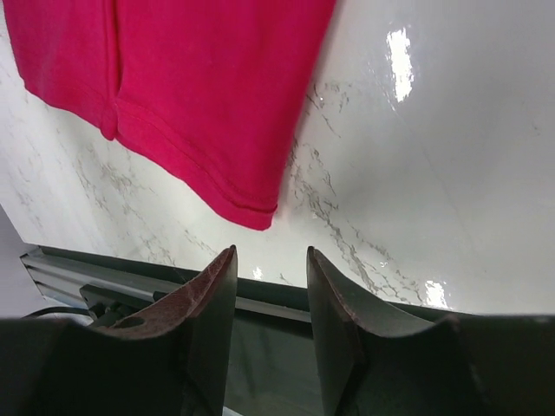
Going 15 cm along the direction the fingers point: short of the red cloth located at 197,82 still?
no
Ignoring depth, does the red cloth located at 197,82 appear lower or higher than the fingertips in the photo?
higher
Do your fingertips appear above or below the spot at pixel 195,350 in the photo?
above
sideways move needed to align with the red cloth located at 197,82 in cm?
left by 3 cm
